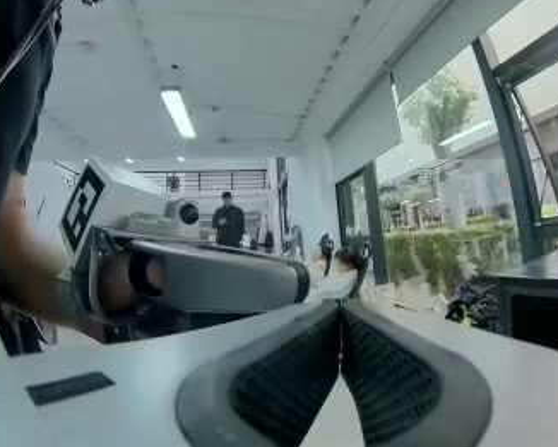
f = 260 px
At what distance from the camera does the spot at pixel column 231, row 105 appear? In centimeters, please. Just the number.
329.9
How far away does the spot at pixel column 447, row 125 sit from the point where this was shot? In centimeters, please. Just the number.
145.1
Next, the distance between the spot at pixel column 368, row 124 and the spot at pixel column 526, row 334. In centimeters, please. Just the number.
237.1
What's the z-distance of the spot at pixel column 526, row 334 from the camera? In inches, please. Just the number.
14.2
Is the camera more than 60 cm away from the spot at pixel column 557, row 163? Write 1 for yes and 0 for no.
1
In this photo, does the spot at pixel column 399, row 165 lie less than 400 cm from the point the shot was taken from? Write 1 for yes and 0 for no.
1
